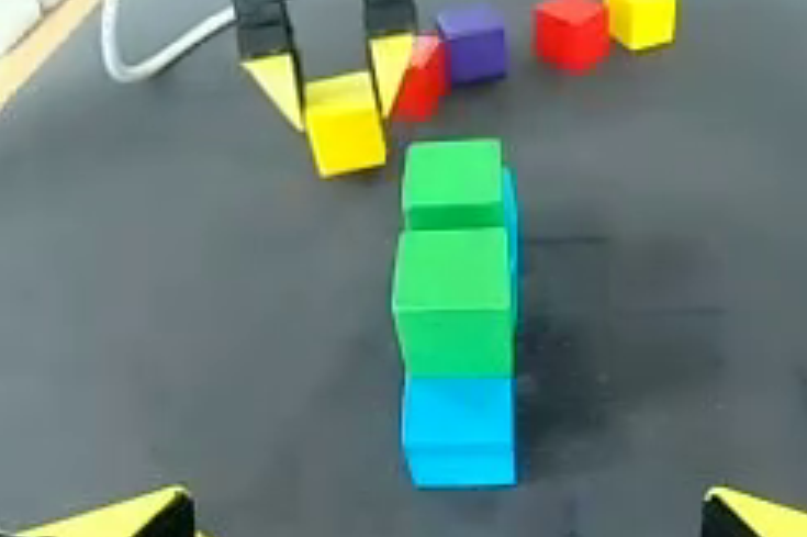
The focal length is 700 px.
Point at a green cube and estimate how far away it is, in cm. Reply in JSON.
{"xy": [456, 311], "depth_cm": 17.4}
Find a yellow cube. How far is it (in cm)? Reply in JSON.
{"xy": [344, 130], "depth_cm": 28.5}
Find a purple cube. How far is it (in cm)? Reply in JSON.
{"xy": [469, 31], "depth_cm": 33.9}
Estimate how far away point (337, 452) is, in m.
0.212
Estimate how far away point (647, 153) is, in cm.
30.6
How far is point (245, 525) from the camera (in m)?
0.195
